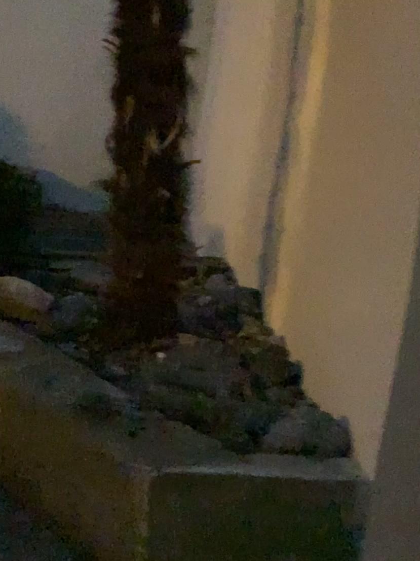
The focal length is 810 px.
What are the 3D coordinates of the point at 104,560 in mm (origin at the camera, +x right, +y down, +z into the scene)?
(-298, 795, 2354)

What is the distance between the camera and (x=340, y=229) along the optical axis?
2.69 meters

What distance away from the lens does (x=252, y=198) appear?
4.49m

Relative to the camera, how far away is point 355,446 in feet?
7.61

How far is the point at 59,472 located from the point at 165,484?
565 mm

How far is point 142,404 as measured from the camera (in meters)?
2.54

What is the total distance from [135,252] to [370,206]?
3.37ft

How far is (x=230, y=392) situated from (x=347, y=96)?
1089 millimetres

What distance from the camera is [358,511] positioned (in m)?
2.14

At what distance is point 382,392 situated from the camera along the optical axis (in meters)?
2.21

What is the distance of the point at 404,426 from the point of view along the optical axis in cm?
207

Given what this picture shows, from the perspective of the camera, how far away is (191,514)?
215cm

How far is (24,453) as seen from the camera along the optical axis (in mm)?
2763

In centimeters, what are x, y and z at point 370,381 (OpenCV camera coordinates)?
(47, 29, 233)

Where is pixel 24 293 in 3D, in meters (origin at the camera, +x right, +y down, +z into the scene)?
(-0.76, 0.05, 3.40)
